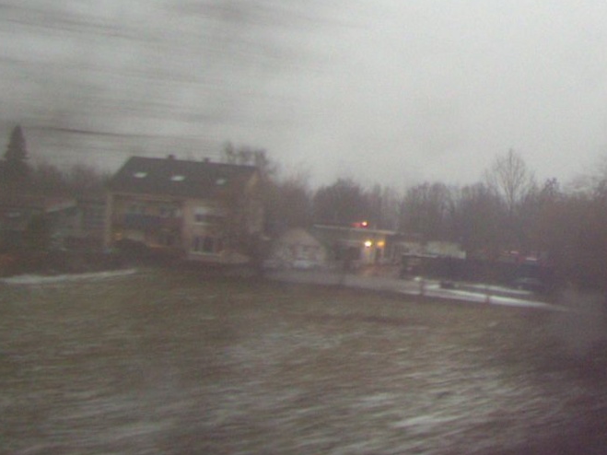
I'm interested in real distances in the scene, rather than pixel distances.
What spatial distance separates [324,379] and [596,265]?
2250 centimetres

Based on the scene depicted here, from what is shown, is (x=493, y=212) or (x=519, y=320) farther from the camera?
(x=493, y=212)

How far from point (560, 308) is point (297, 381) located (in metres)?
21.9

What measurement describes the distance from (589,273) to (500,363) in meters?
1.54

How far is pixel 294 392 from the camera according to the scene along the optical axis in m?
29.5

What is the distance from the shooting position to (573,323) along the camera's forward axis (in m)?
10.2

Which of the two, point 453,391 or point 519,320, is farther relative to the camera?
point 453,391

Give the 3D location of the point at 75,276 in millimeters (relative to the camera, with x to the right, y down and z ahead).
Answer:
(-1953, 423, 8577)

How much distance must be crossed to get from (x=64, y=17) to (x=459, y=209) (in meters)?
69.3

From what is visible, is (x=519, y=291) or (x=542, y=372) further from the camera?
(x=519, y=291)

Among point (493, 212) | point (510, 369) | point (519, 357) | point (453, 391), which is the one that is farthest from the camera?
point (493, 212)

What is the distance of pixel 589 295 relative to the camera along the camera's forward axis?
10216mm

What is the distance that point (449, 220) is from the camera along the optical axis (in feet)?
241

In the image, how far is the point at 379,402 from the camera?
1112 inches

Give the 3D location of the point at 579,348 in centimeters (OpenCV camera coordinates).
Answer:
(315, 134, 1004)

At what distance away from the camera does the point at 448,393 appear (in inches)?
1187

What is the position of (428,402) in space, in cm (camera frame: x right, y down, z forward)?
(399, 529, 2847)

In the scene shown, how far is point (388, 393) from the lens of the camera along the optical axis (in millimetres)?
29690

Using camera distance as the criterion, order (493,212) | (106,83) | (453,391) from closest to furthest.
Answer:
(106,83) < (453,391) < (493,212)

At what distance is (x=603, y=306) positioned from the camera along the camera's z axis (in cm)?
1036

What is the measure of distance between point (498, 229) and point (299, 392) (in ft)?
149

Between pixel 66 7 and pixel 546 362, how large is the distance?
19.7ft

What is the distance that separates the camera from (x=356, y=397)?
29.0 meters
